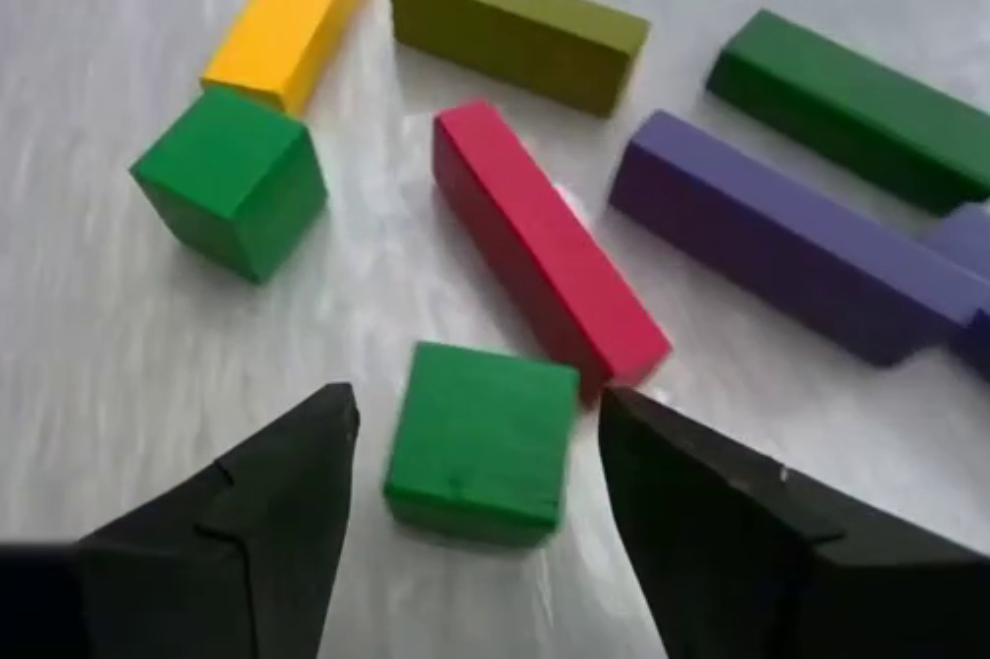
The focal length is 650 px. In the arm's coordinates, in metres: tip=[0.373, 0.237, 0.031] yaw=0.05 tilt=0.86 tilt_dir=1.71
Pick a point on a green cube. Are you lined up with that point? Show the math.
Green cube: pixel (483, 445)
Spot straight below the gripper: (488, 434)
Error right in the picture ~ -0.001 m
Error up in the picture ~ -0.002 m
Picture right, in the arm's axes = (cos(yaw), sin(yaw)) = (cos(0.05), sin(0.05)) = (0.999, 0.050)
Picture up, in the arm's axes = (-sin(yaw), cos(yaw)) = (-0.050, 0.999)
Move = error right * picture right + error up * picture up = -0.001 * (0.999, 0.050) + (-0.002) * (-0.050, 0.999) = (-0.001, -0.002) m
Target = tip + move = (0.373, 0.237) + (-0.001, -0.002) = (0.372, 0.235) m
Distance to move = sqrt((-0.001)**2 + (-0.002)**2) = 0.002 m
Lined up (within 0.02 m)? 0.002 < 0.02, so yes
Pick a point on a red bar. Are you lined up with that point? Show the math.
Red bar: pixel (548, 246)
Spot straight below the gripper: (488, 434)
Error right in the picture ~ 0.015 m
Error up in the picture ~ 0.042 m
Picture right, in the arm's axes = (cos(yaw), sin(yaw)) = (cos(0.05), sin(0.05)) = (0.999, 0.050)
Picture up, in the arm's axes = (-sin(yaw), cos(yaw)) = (-0.050, 0.999)
Move = error right * picture right + error up * picture up = 0.015 * (0.999, 0.050) + 0.042 * (-0.050, 0.999) = (0.013, 0.043) m
Target = tip + move = (0.373, 0.237) + (0.013, 0.043) = (0.386, 0.280) m
Distance to move = sqrt(0.013**2 + 0.043**2) = 0.045 m
Lined up (within 0.02 m)? 0.045 >= 0.02, so no
